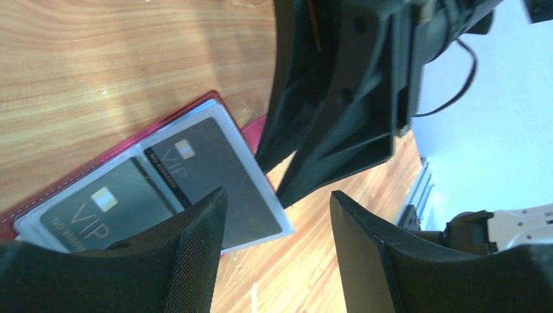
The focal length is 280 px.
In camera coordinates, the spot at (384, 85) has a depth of 0.143 m.
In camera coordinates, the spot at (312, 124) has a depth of 0.153 m.
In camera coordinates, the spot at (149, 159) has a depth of 0.167 m.
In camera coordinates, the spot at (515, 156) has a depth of 0.597 m.
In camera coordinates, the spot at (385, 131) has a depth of 0.164 m.
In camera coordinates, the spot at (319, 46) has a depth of 0.169 m.
